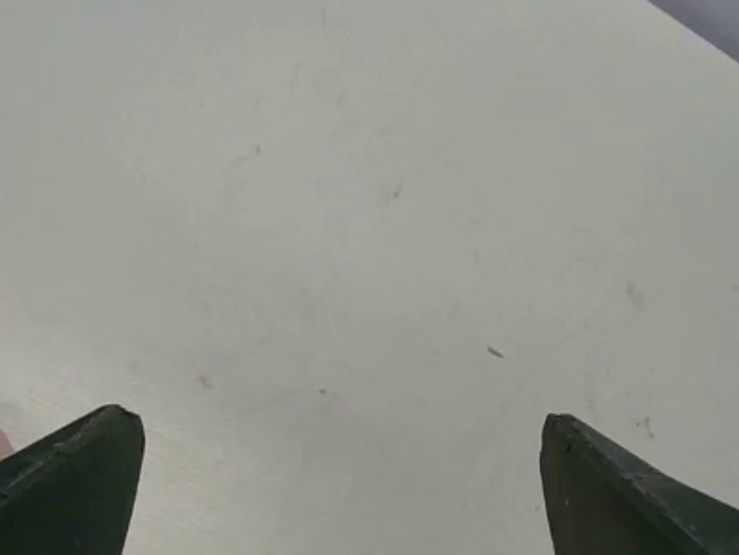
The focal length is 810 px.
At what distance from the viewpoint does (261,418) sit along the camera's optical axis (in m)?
0.468

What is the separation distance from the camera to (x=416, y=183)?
55.5 centimetres

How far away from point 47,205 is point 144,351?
0.100 meters

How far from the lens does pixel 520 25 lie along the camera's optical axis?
0.631 metres

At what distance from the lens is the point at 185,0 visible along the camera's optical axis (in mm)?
534

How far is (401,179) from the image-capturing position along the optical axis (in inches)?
21.70

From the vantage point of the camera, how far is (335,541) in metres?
0.460

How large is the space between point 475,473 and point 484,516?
2.7 centimetres

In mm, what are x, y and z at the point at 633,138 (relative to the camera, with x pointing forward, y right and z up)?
(639, 207, 107)

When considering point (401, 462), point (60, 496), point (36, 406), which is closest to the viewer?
point (60, 496)

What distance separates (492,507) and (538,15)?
379 millimetres

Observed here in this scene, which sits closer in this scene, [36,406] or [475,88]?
[36,406]

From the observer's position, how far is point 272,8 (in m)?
0.557

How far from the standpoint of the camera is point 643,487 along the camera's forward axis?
0.102 m

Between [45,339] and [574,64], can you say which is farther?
[574,64]

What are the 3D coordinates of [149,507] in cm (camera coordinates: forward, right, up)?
(43.1, -12.0, -12.6)

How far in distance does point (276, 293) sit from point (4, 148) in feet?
0.577

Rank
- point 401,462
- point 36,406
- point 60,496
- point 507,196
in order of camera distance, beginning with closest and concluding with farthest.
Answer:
point 60,496, point 36,406, point 401,462, point 507,196

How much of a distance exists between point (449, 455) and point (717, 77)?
1.376 ft

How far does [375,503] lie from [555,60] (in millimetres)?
369

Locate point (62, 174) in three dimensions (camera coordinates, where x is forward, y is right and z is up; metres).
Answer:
(0.470, -0.178, 0.059)

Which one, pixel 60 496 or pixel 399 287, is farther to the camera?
pixel 399 287

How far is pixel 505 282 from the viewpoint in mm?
556
